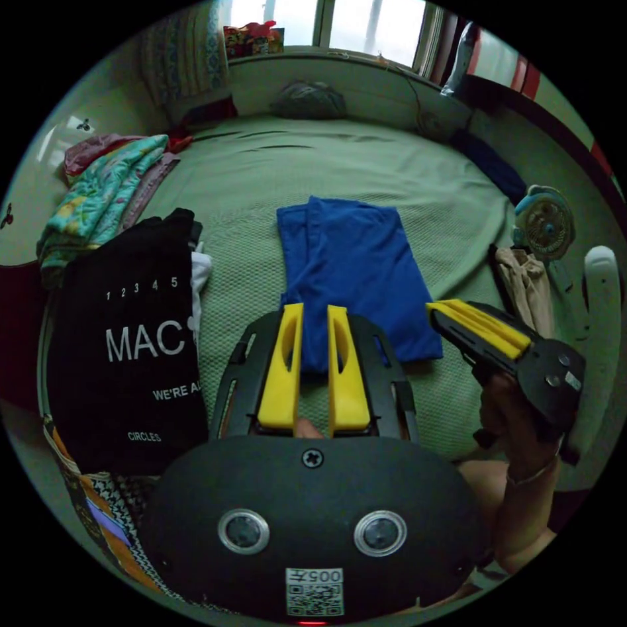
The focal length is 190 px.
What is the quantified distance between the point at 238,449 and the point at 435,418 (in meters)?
0.31

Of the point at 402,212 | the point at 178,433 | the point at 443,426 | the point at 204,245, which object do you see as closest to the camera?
the point at 178,433

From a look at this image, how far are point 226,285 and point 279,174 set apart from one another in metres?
0.35

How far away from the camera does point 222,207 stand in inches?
14.02

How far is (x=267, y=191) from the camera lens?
37.7 cm

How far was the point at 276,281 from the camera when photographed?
28.7 centimetres

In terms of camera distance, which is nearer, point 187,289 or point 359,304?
point 187,289

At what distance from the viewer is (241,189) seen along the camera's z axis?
0.38 meters

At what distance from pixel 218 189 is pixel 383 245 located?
43.6 cm

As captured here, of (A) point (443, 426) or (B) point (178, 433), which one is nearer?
(B) point (178, 433)

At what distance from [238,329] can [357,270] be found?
20.6 centimetres

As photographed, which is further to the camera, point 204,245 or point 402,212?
point 402,212

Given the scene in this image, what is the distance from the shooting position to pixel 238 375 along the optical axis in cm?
7.6

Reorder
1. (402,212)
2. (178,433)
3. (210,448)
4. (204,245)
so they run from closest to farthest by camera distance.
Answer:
(210,448) → (178,433) → (204,245) → (402,212)

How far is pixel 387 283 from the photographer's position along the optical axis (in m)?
0.29

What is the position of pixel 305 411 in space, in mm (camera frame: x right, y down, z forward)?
(-11, 132, 232)

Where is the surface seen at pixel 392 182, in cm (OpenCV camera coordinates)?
(22.7, -37.9, 43.3)

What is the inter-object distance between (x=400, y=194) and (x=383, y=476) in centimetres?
55.8

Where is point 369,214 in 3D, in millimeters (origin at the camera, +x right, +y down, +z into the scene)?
(110, -199, 335)

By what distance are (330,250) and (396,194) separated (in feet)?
0.99

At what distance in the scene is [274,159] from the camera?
45.3cm

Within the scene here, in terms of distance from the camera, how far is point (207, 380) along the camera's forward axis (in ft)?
0.76

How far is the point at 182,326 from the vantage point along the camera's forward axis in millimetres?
201
